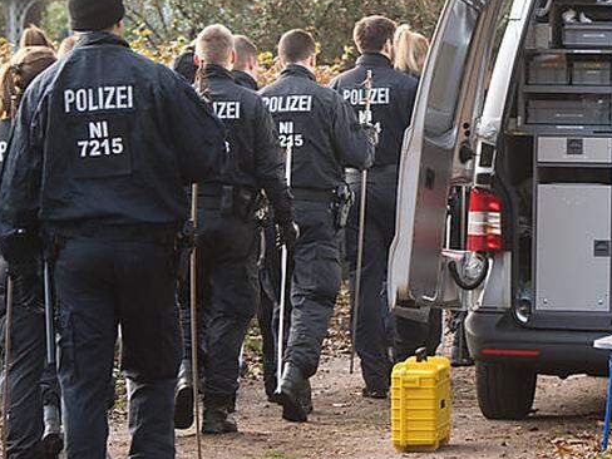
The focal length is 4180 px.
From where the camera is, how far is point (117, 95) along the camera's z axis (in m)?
15.1

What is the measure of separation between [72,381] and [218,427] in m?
5.86

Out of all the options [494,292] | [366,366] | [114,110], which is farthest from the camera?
[366,366]

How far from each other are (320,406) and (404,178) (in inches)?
155

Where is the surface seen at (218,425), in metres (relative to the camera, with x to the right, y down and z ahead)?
(-0.44, 0.99, 21.12)

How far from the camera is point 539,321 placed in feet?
65.4

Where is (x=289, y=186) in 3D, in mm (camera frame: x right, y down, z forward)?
(-91, -233, 22483)

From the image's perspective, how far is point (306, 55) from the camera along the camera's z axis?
23.0 meters

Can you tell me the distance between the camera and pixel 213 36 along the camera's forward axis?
20866mm

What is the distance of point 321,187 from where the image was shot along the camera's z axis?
2260 cm

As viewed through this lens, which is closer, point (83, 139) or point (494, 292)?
point (83, 139)

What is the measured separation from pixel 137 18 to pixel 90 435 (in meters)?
25.9

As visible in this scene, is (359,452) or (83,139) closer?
(83,139)

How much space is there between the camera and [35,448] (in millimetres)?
17646

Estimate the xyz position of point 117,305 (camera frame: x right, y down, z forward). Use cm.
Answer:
(-69, 28, 1531)

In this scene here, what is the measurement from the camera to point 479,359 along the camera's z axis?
20252 mm

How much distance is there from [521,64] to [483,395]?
6.64 ft

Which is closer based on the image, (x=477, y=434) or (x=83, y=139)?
(x=83, y=139)

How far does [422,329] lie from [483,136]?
592cm

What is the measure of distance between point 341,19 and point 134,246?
90.0ft

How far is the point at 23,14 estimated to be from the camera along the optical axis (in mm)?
48281

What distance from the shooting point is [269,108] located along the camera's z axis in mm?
22251

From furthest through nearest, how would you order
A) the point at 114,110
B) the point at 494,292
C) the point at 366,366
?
the point at 366,366
the point at 494,292
the point at 114,110
